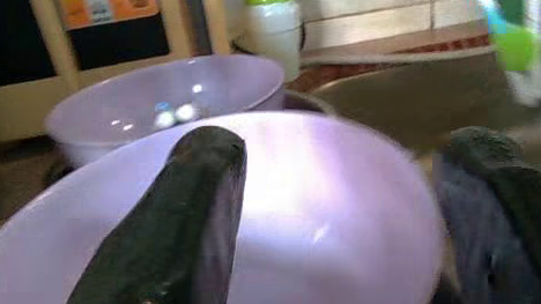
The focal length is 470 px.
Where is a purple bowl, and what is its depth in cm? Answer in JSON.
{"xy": [113, 113], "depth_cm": 31.4}
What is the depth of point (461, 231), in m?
0.089
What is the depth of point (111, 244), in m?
0.063
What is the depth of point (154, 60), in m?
0.370
